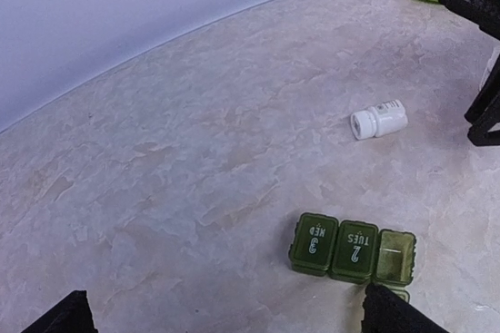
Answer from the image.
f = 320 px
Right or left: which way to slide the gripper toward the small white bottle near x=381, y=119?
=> Right
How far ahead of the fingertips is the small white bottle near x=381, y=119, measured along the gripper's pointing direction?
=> 0.198m
